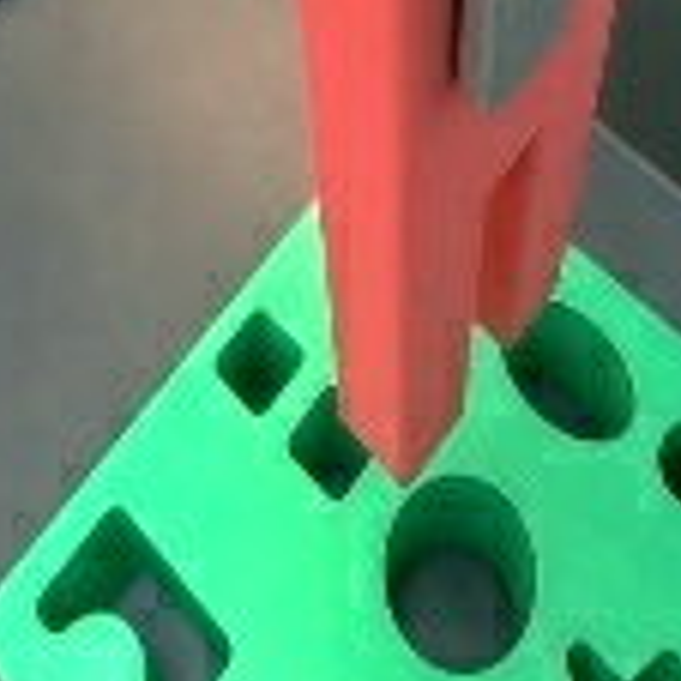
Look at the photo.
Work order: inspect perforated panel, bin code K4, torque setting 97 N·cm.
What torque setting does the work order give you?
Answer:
The torque setting is 97 N·cm.
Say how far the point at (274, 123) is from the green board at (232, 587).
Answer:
20.0 cm
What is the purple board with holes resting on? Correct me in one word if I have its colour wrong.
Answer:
Green
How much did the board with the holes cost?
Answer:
Can't tell from the photo.
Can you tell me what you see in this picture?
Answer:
A red, pronged part with pointed ends is above a green board that has holes of various shapes, on a grey surface.
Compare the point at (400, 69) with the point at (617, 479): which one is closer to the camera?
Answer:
The point at (400, 69)
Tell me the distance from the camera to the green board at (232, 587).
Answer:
33.1 cm
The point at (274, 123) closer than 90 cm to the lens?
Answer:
Yes
